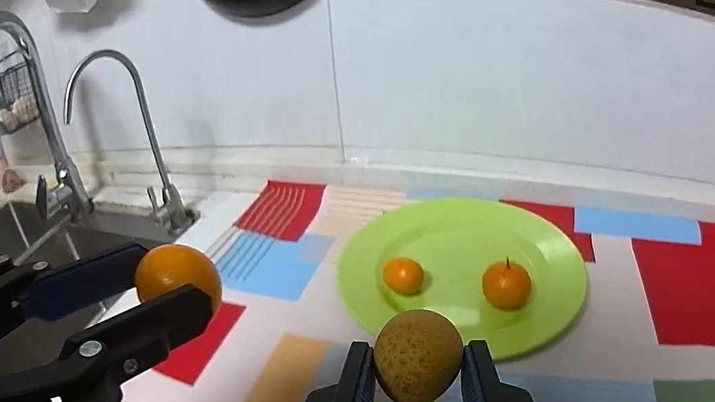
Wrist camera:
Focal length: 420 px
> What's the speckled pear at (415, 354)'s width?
2.7 centimeters.
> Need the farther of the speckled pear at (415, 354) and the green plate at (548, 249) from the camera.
The green plate.
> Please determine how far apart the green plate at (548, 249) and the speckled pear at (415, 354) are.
30.1 centimeters.
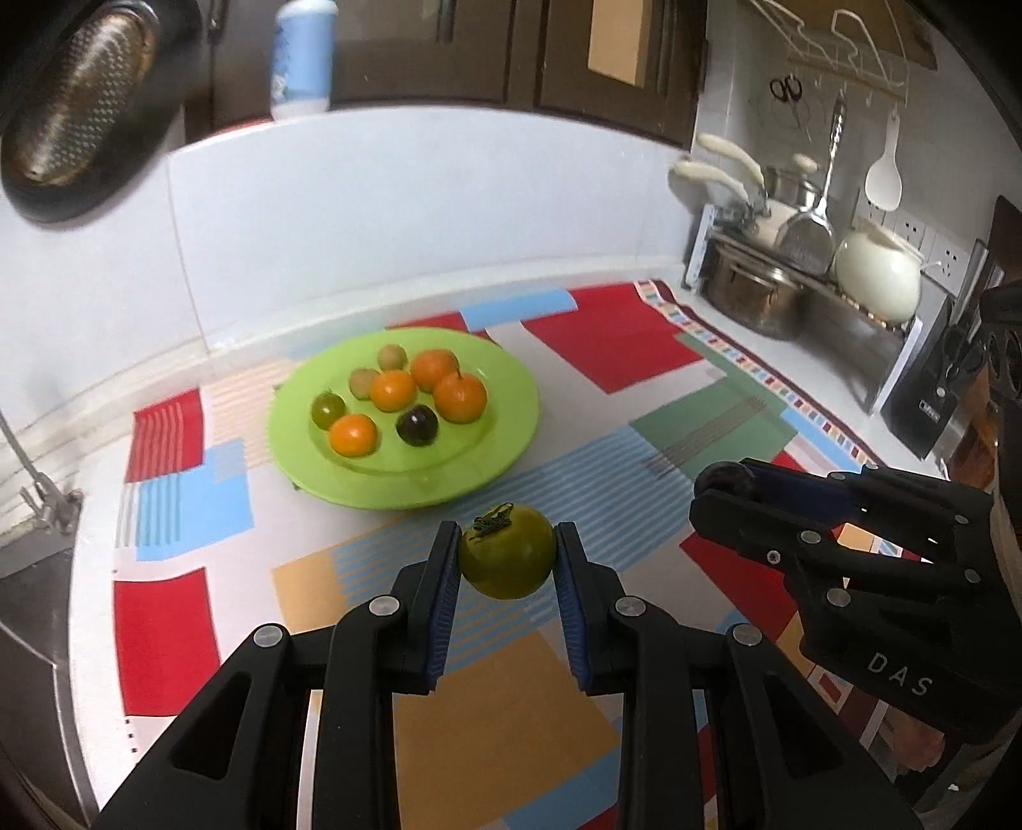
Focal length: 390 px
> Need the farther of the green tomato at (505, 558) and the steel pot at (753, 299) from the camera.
The steel pot.
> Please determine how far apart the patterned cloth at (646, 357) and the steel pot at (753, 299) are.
27.1 centimeters.
